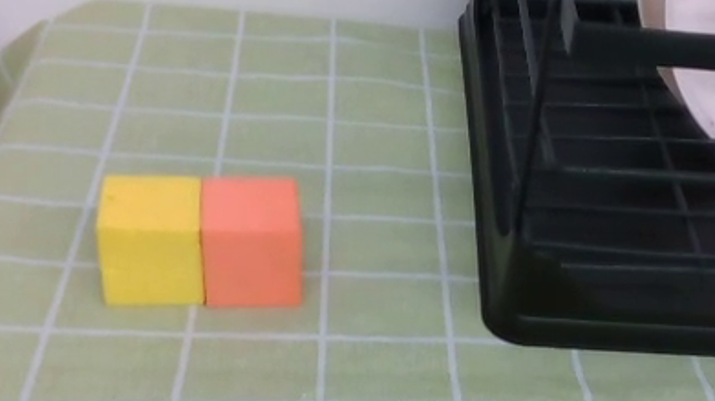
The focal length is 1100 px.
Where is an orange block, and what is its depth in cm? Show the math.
Position in the image: (251, 216)
Opposite edges: (252, 178), (252, 306)
Apparent span = 306 - 178 = 128 px
Physical span ≈ 5.0 cm
Distance from the camera = focal length * physical span / apparent span = 1100 * 5.0 / 128 = 43.0 cm
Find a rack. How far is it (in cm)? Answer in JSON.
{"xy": [661, 259], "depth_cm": 42.3}
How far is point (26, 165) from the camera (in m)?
0.49
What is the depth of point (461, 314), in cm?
44.2
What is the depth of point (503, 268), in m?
0.42
